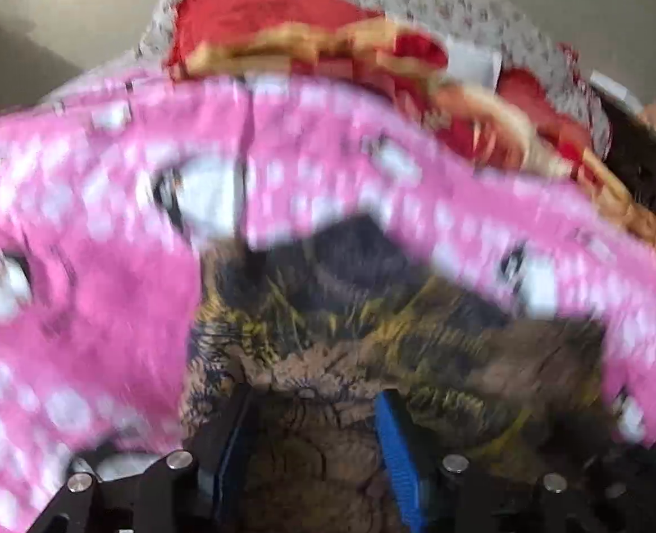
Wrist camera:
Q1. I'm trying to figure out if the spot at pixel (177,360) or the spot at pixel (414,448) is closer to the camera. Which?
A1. The spot at pixel (414,448).

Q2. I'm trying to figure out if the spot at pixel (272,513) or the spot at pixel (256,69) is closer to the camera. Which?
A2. The spot at pixel (272,513).

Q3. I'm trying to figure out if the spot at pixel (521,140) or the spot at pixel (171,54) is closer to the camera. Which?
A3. The spot at pixel (521,140).

